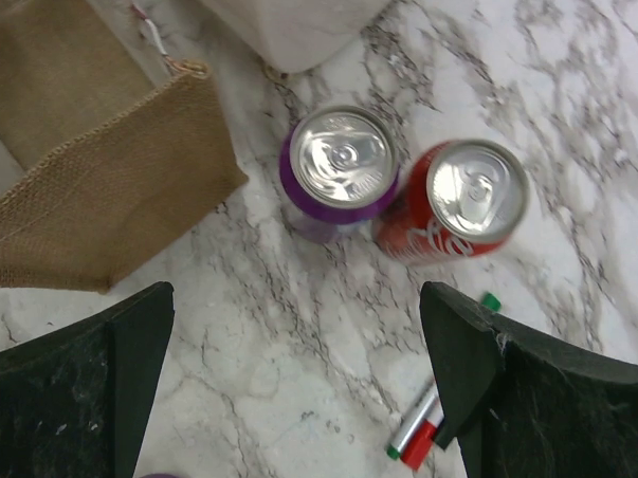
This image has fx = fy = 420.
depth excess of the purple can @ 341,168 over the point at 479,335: 108 mm
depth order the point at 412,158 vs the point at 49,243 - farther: the point at 412,158
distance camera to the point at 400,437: 295 mm
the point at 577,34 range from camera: 355 mm
